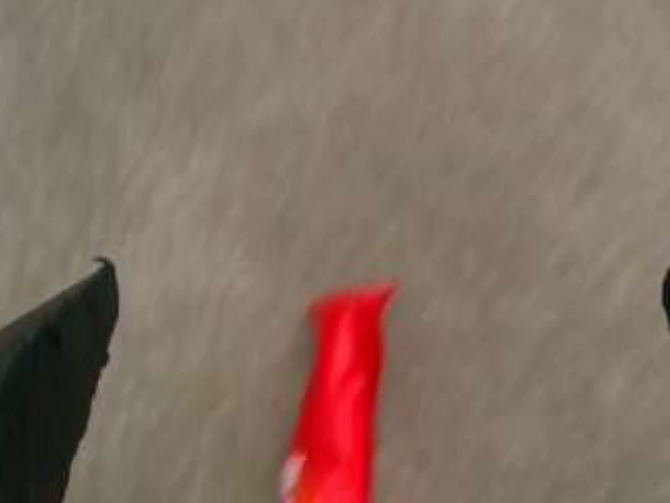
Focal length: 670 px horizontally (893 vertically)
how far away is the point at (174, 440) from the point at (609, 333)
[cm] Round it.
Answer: 23 centimeters
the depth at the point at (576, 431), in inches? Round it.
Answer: 13 inches
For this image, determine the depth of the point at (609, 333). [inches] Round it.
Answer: 14 inches
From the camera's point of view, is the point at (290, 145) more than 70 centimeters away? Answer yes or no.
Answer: No
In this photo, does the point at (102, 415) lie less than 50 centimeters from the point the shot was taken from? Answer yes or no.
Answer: Yes
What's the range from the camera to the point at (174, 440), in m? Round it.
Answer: 0.34 meters
